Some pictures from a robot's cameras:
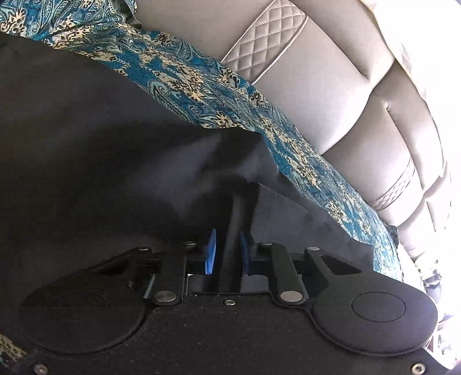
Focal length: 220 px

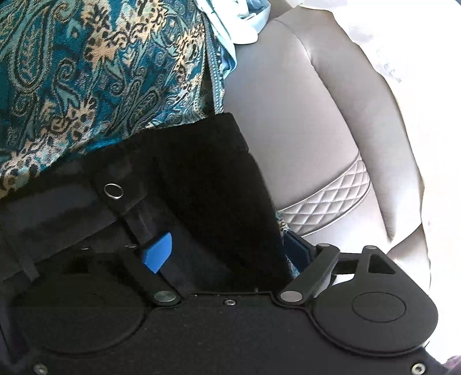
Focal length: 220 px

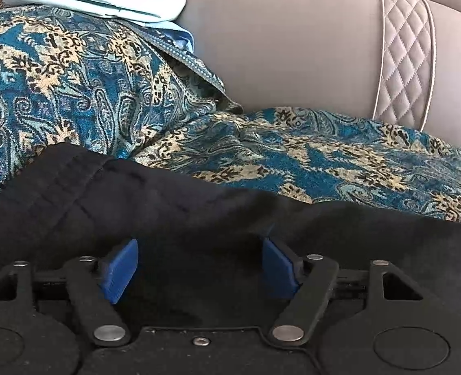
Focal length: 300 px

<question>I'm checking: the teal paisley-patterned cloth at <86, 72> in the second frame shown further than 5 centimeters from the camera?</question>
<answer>Yes</answer>
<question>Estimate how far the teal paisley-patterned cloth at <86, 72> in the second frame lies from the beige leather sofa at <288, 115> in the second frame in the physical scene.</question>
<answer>Close to 34.1 centimeters.</answer>
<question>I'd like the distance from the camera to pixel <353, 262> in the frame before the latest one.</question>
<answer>That's 8.2 centimeters.</answer>
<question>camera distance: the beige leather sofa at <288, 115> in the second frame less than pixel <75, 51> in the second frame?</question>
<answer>No</answer>
